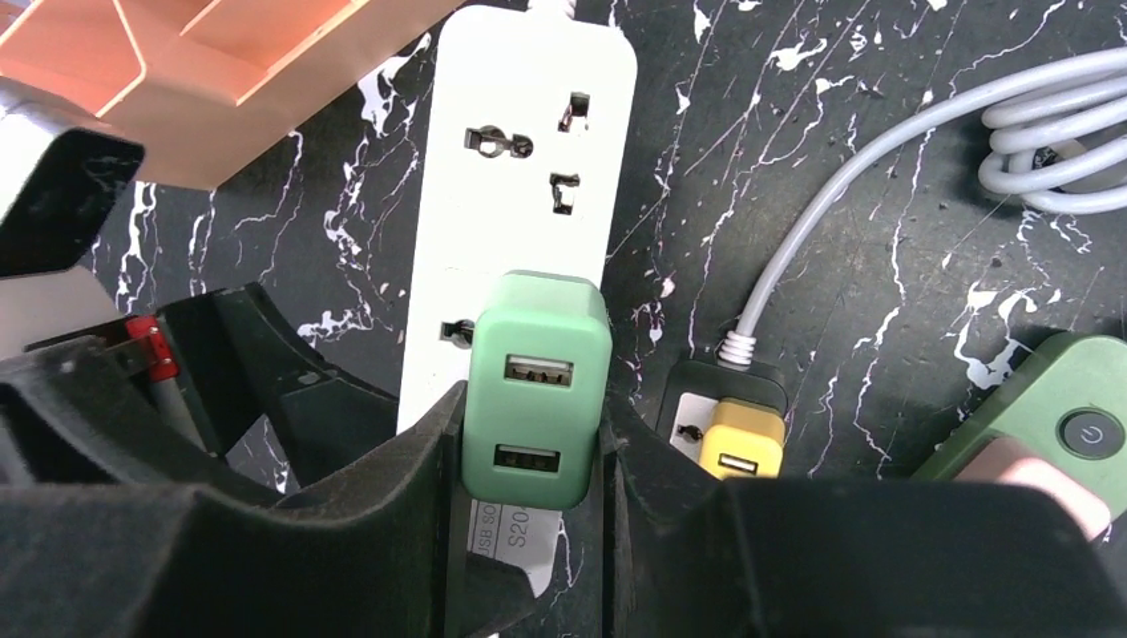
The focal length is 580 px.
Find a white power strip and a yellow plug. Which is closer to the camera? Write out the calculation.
White power strip: pixel (533, 73), depth ≈ 13.5 cm
Yellow plug: pixel (740, 448), depth ≈ 18.9 cm
Depths: 13.5 < 18.9
Closer to the camera: white power strip
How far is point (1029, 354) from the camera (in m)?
0.22
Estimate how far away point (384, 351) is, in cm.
32.1
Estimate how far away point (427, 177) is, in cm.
14.2
